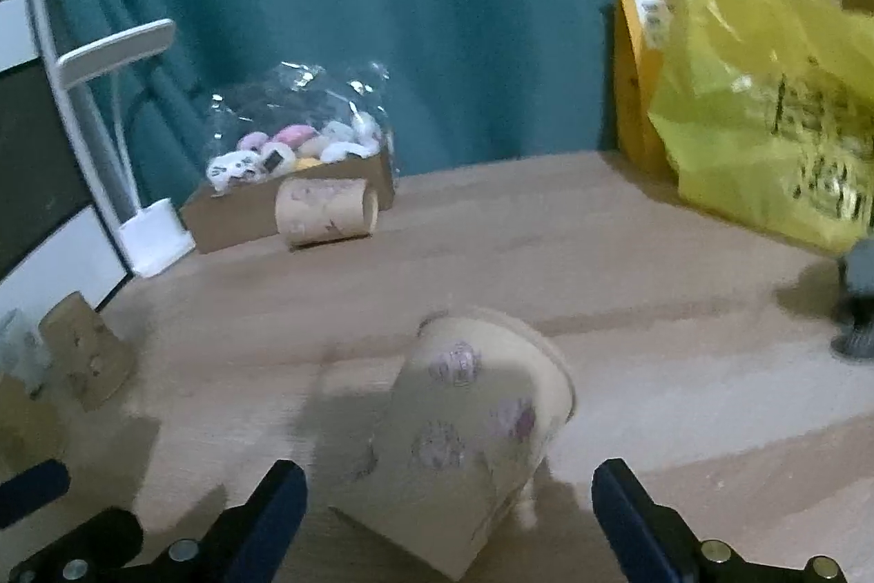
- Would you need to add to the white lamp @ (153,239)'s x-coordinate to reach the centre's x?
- Yes.
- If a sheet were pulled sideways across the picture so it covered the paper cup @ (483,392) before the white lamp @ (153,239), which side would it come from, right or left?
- Right.
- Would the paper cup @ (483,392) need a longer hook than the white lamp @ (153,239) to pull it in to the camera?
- No.
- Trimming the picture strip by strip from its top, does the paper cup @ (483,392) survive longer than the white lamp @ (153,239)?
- Yes.
